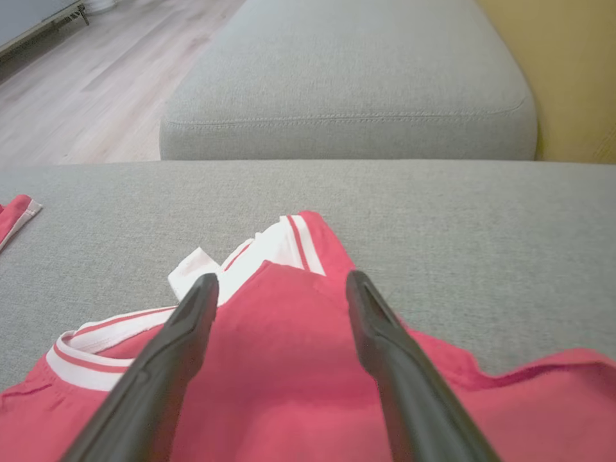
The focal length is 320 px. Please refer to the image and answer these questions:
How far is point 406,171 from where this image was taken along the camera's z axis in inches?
11.79

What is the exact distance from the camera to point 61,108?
4.498 feet

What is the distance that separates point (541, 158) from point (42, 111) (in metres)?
1.864

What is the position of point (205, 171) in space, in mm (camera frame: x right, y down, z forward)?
(-107, -61, 324)

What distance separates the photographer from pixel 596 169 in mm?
287

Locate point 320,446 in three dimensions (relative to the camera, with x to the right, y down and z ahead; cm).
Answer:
(0.5, 7.9, 11.1)

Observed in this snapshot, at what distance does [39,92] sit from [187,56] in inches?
31.66

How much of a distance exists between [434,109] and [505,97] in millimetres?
93

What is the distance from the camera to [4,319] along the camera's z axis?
0.660 ft

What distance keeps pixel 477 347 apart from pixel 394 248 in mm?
77

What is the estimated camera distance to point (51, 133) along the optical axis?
1.219m

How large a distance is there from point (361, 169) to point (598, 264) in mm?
182

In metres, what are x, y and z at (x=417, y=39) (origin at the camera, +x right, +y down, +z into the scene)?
(0.162, -0.285, 0.506)

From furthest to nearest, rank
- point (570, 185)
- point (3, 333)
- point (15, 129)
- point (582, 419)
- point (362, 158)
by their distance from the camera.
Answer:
point (15, 129) > point (362, 158) > point (570, 185) > point (3, 333) > point (582, 419)

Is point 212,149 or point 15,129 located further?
point 15,129

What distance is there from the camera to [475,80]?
440 mm

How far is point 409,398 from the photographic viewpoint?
65 millimetres

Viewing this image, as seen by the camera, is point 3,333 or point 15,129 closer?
point 3,333

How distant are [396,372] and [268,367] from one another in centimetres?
7.0

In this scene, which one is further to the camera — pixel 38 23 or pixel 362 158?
pixel 38 23

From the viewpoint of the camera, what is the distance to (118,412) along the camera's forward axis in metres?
0.054

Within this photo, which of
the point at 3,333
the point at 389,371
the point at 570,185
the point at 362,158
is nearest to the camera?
the point at 389,371

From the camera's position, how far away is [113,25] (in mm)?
2215
